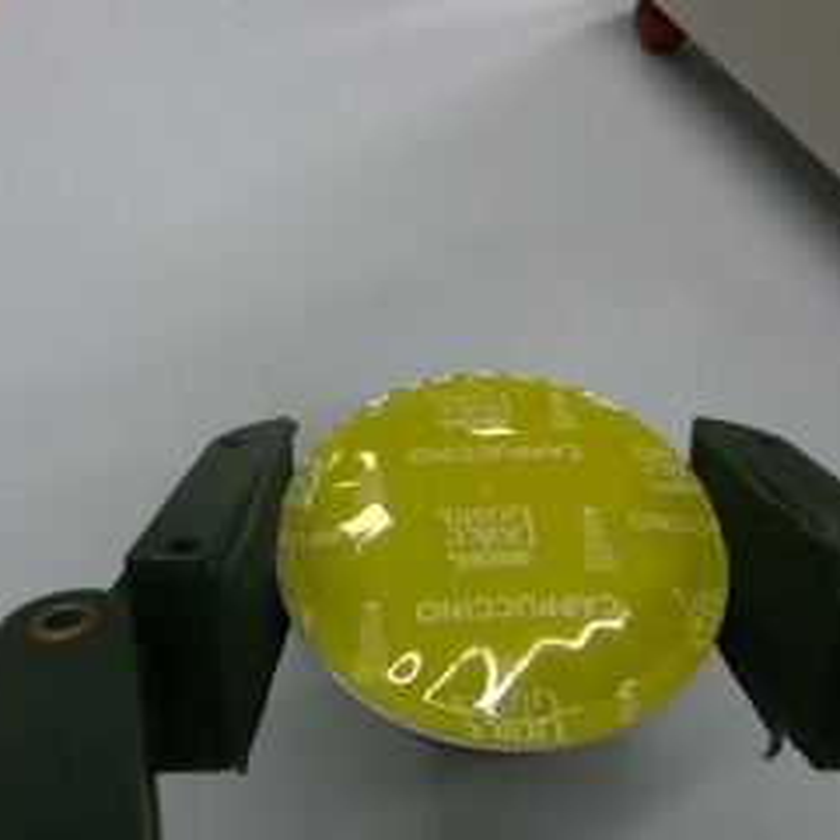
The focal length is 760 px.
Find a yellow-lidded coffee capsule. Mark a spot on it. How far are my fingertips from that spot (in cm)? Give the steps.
Where the fingertips would meet: at (495, 470), depth ≈ 11.4 cm
Yellow-lidded coffee capsule: at (505, 575), depth ≈ 8.5 cm
Ahead = object depth − fingertip depth = 8.5 − 11.4 = -2.9 cm
Right of the fingertips ≈ -0.1 cm
Down from the fingertips ≈ 1.0 cm
Total distance = √(ahead² + right² + down²) = √((-2.9)² + (-0.1)² + 1.0²) = 3.1 cm
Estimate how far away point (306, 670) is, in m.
0.126
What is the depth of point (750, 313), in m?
0.170
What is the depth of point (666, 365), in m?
0.163
